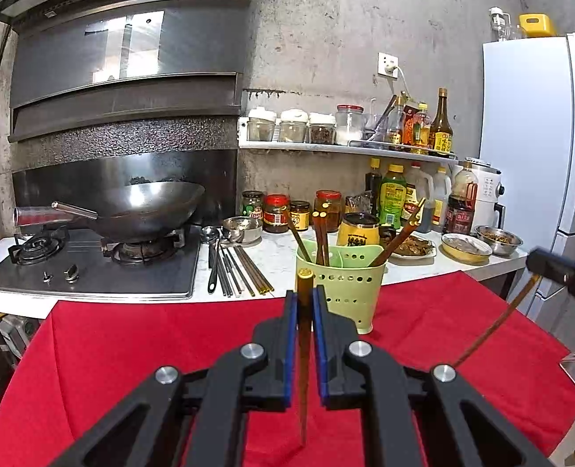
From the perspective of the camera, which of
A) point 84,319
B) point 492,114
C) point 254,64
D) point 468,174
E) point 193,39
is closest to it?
point 84,319

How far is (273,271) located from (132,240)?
0.341 m

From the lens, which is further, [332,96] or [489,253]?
[332,96]

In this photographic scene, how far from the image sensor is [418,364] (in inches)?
13.74

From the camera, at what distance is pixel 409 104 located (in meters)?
0.834

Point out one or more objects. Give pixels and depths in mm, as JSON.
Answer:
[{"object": "green holder", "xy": [339, 283], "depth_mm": 397}, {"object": "red worktop", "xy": [134, 359], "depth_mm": 329}]

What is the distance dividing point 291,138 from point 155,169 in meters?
0.439

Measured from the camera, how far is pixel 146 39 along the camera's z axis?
0.574 meters

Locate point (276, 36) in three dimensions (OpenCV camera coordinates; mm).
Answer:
(-45, -631, 710)

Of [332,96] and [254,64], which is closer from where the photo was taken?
[254,64]

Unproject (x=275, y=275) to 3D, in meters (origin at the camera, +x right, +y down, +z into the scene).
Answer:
(-0.027, 0.095, 0.615)

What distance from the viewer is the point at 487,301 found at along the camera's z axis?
490mm

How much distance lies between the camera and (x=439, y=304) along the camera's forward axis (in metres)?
0.496

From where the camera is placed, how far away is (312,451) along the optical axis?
228 millimetres

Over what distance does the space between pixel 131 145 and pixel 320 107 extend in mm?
628

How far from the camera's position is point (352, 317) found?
419 mm

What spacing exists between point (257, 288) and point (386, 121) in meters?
0.661

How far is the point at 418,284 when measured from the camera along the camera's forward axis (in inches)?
22.72
